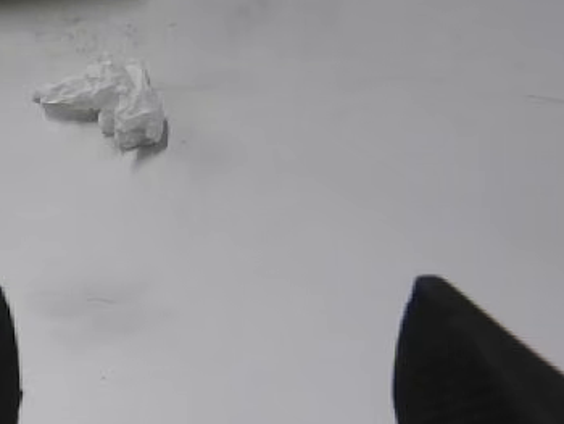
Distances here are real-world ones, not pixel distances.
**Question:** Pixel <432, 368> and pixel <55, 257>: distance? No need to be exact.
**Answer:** 29 centimeters

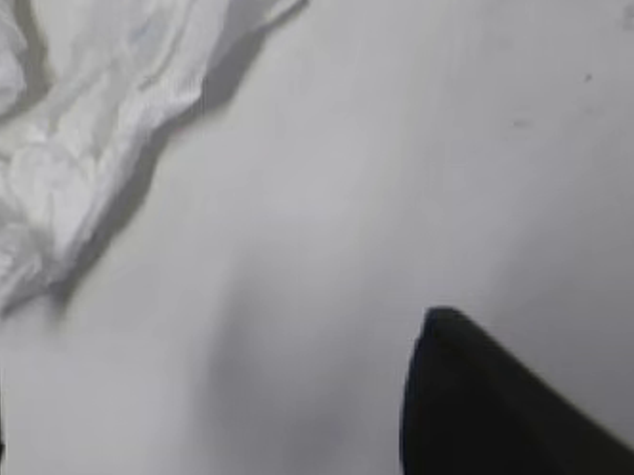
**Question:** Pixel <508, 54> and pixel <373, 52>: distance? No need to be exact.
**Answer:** 3 centimeters

